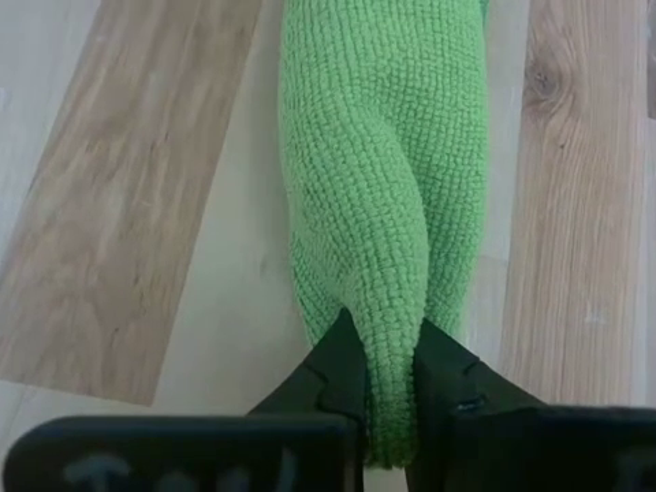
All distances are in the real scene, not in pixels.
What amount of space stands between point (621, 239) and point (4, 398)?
166mm

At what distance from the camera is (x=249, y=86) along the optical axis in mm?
126

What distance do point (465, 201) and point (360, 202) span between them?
0.032 metres

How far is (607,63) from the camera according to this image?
0.142 meters

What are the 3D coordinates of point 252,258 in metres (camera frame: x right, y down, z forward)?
(-0.020, 0.003, 0.115)

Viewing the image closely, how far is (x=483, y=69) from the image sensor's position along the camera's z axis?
0.413ft

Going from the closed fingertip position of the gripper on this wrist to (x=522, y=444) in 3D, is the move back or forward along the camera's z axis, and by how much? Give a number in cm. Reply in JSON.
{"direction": "back", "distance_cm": 6.2}

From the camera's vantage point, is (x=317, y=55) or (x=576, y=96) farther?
(x=576, y=96)

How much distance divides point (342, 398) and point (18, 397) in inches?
3.31

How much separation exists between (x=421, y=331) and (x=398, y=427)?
0.019 m

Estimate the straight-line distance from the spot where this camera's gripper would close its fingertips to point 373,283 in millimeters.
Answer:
20

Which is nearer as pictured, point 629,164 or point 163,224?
point 163,224

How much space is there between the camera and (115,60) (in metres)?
0.123

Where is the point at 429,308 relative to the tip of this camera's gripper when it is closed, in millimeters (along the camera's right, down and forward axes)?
(15, -4, 1)

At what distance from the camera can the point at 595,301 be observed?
0.123m

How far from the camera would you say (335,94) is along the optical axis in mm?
111

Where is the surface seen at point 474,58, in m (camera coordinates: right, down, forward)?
(0.041, -0.053, 0.125)

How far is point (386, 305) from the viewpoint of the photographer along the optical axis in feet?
0.298

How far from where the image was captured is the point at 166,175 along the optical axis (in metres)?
0.117

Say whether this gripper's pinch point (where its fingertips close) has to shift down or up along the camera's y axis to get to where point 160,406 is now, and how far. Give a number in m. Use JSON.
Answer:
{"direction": "down", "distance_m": 0.019}

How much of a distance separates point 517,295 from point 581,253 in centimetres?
2.4

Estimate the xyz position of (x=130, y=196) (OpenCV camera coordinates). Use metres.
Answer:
(-0.051, -0.013, 0.115)

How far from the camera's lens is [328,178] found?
0.105 metres

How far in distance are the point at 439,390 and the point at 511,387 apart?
0.035ft

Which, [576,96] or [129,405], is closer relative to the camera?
[129,405]
